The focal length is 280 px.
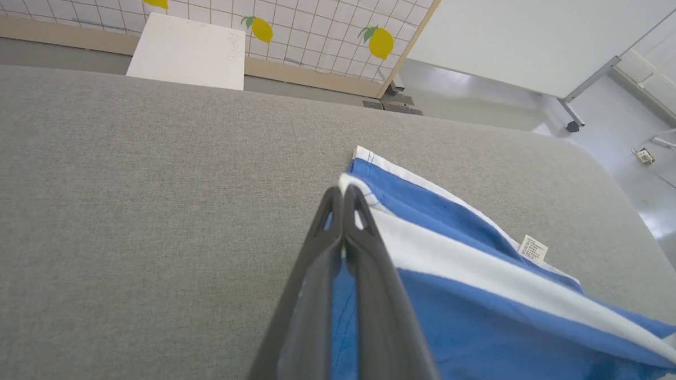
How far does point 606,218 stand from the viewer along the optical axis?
43.0 centimetres

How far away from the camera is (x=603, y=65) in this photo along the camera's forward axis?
1.242 metres

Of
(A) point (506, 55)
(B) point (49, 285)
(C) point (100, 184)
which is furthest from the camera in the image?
(A) point (506, 55)

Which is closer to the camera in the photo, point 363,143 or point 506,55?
point 363,143

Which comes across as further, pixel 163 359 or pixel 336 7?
pixel 336 7

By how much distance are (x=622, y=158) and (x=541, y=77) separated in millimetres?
716

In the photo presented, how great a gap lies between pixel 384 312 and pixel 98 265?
0.195 m

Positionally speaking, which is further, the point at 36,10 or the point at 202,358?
the point at 36,10

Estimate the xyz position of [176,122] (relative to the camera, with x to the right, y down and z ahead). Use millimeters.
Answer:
(-148, -62, 244)

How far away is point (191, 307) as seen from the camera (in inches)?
6.92

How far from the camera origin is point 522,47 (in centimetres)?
108.7

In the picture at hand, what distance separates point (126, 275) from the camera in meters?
0.171

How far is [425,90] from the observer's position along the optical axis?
110.6 centimetres

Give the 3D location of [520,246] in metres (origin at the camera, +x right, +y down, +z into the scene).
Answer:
(0.204, 0.063, 0.312)

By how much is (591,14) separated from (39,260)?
160.3cm

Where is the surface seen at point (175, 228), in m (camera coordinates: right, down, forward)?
(-0.117, 0.027, 0.195)

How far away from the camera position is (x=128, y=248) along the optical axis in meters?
0.179

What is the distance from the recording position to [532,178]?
40.4 cm

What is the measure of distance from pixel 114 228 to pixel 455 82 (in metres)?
1.349

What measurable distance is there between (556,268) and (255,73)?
81.2 centimetres

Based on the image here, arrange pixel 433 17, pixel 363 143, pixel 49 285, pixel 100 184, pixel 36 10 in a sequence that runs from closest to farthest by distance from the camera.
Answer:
pixel 49 285, pixel 100 184, pixel 363 143, pixel 36 10, pixel 433 17

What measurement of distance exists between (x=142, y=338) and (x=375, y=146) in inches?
10.40

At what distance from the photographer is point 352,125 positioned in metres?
0.327
